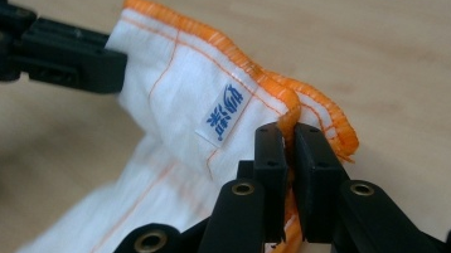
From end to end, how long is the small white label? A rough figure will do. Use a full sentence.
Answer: End to end, the small white label spans about 23 millimetres.
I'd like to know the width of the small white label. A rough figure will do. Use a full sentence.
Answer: The physical width of the small white label comes out to 10 millimetres.
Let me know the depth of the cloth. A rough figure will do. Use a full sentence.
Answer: The cloth is at a depth of 105 millimetres.
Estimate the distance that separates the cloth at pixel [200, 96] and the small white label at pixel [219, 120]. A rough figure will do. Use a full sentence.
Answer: A string stretched from the cloth at pixel [200, 96] to the small white label at pixel [219, 120] would measure 12 millimetres.
